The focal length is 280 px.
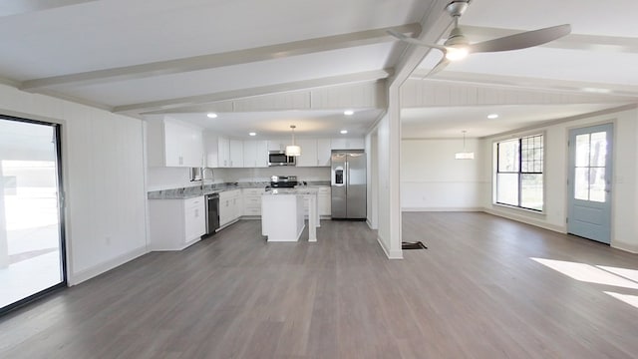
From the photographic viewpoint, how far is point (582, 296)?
302cm

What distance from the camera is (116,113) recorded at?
431 centimetres

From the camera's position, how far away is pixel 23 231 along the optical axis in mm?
3682

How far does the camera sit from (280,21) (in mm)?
2371

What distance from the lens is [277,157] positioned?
25.8 feet

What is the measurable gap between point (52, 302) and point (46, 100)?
2265 mm

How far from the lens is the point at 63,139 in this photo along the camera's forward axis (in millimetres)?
3500

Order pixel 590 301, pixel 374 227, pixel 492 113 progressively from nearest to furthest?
pixel 590 301
pixel 492 113
pixel 374 227

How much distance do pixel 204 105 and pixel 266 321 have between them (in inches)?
136

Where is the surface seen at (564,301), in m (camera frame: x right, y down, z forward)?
(2.52, 1.25, 2.92)

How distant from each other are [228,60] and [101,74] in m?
1.33

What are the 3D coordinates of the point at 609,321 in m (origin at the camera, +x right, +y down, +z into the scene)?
(2.60, 1.27, 2.54)

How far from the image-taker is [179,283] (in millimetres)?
3523

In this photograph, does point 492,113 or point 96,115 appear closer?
point 96,115

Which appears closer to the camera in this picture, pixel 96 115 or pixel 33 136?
pixel 33 136

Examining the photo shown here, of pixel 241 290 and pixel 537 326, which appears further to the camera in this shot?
pixel 241 290

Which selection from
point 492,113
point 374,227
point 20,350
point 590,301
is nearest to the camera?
point 20,350

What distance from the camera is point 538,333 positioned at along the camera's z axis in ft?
7.78

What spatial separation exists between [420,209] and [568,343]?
688 centimetres

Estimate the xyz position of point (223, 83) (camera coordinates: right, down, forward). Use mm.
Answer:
(-1259, -1272, 3756)

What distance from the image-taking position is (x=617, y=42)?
276 cm

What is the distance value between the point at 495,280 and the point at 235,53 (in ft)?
13.0

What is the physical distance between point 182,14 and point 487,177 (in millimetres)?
9028
